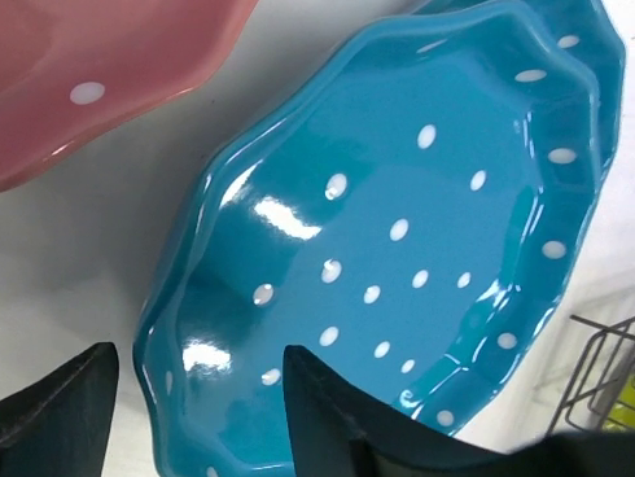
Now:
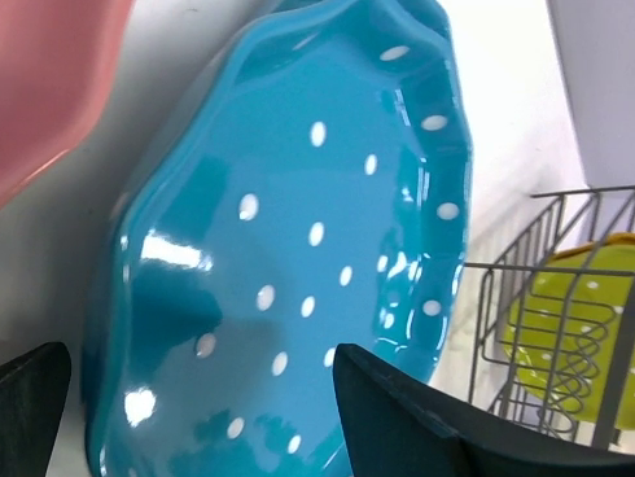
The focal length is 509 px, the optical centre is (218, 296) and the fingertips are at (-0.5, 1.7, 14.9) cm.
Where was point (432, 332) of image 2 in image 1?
[499, 364]
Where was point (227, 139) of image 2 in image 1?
[330, 119]
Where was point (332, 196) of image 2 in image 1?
[427, 199]
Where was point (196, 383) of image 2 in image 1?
[246, 323]
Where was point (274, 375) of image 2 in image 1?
[320, 344]
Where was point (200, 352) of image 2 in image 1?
[257, 299]
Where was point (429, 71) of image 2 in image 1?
[567, 102]
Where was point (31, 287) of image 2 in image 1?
[134, 196]
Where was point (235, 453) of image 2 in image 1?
[264, 398]
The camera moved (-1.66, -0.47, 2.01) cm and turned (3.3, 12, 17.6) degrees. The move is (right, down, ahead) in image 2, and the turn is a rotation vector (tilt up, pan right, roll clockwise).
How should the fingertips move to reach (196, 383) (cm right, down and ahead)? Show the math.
Same point in image 1: (246, 323)
Lens distortion: small
Without the rotation = (246, 323) rotated by (-3.3, -12, -17.6) degrees = (152, 359)
Parallax in x = 152 - 196 = -44 px
Pixels from centre = 152 - 218 = -66 px
Depth = (focal length · move right - pixels from centre · move ahead) / parallax = (509 · (-1.66) - (-66) · 2.01) / (-44) = (-844.94 - (-132.66)) / (-44) = -712.28 / (-44) = 16.2 cm
Right of the camera = (x - centre x) · depth / focal length = (196 - 218) · 16.2 / 509 = -0.7 cm
Down from the camera = (y - centre y) · depth / focal length = (383 - 296) · 16.2 / 509 = 2.8 cm
From the fingertips = (right, down, depth) - fingertips = (-0.7, 2.8, 16.2) - (-0.5, 1.7, 14.9) = (-0.2, 1.1, 1.3) cm
Between the fingers? maybe
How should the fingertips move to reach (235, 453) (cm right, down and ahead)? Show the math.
Same point in image 1: (264, 398)
Lens distortion: small
Without the rotation = (264, 398) rotated by (-3.3, -12, -17.6) degrees = (192, 426)
Parallax in x = 192 - 235 = -43 px
Pixels from centre = 192 - 218 = -26 px
Depth = (focal length · move right - pixels from centre · move ahead) / parallax = (509 · (-1.66) - (-26) · 2.01) / (-43) = (-844.94 - (-52.26)) / (-43) = -792.68 / (-43) = 18.4 cm
Right of the camera = (x - centre x) · depth / focal length = (235 - 218) · 18.4 / 509 = 0.6 cm
Down from the camera = (y - centre y) · depth / focal length = (453 - 296) · 18.4 / 509 = 5.7 cm
From the fingertips = (right, down, depth) - fingertips = (0.6, 5.7, 18.4) - (-0.5, 1.7, 14.9) = (1.1, 4.0, 3.5) cm
Between the fingers? no
